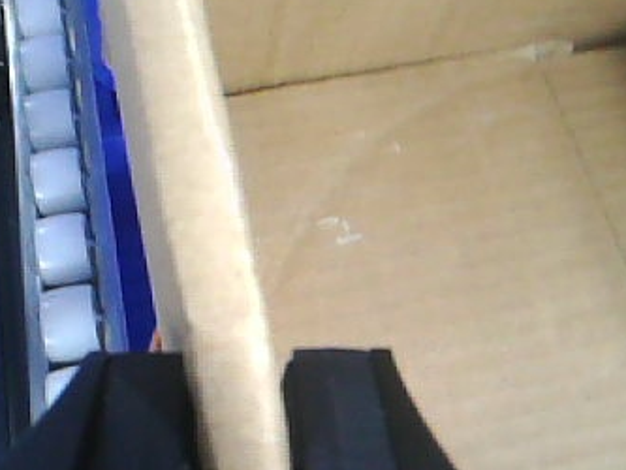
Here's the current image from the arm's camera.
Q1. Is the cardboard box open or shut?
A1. The cardboard box is open.

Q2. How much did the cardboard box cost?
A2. The photo can't tell us what the box cost.

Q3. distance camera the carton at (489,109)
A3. Somewhere near 0.341 m.

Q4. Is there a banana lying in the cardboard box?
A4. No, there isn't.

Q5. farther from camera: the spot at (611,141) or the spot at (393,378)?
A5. the spot at (611,141)

